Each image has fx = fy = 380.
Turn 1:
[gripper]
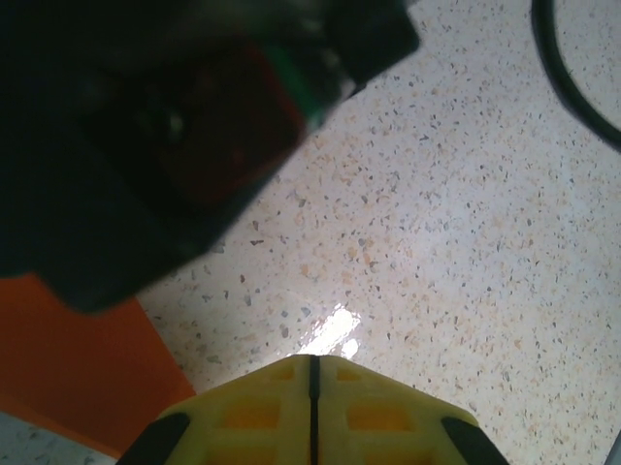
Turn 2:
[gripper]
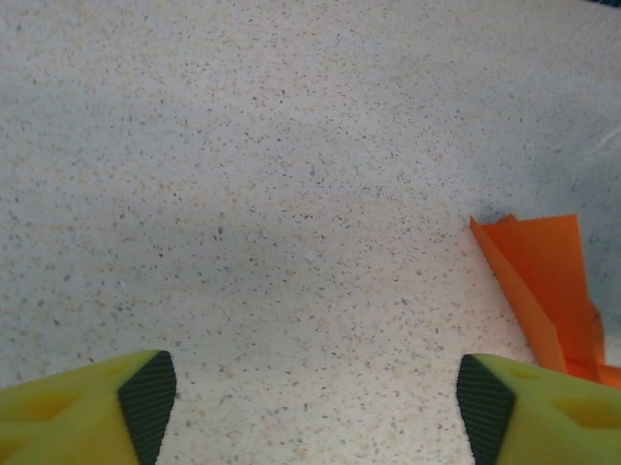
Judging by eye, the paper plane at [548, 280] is 25.6 centimetres from the camera.
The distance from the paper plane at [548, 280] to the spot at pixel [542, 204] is 10.7 centimetres.
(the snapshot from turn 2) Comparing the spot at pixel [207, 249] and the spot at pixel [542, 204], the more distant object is the spot at pixel [542, 204].
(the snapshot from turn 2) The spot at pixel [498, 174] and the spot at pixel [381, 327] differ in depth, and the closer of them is the spot at pixel [381, 327].
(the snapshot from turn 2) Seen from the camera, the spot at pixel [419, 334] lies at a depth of 25.6 centimetres.
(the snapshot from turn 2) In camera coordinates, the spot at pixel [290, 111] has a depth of 31.8 centimetres.
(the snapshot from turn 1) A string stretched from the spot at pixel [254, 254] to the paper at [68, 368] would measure 5.6 centimetres.
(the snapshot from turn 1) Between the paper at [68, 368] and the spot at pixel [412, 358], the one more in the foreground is the paper at [68, 368].
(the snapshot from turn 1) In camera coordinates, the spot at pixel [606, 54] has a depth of 24.4 centimetres.
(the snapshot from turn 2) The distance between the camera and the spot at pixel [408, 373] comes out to 24.4 centimetres.
